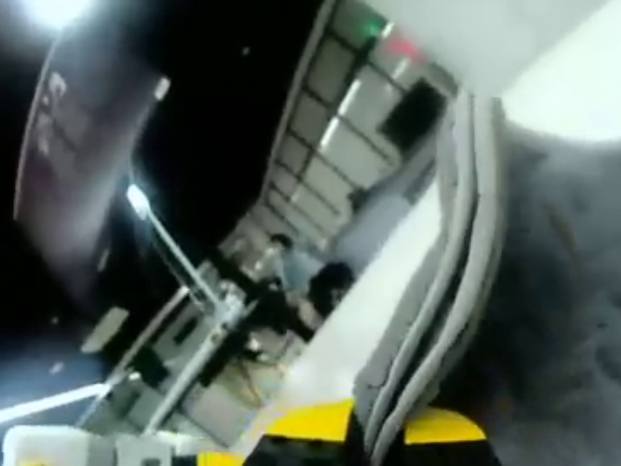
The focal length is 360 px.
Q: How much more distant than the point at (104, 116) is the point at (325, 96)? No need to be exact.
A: 12 feet
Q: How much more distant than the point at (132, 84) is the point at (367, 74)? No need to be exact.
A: 10 feet
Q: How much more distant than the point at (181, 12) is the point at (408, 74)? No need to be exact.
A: 3 feet
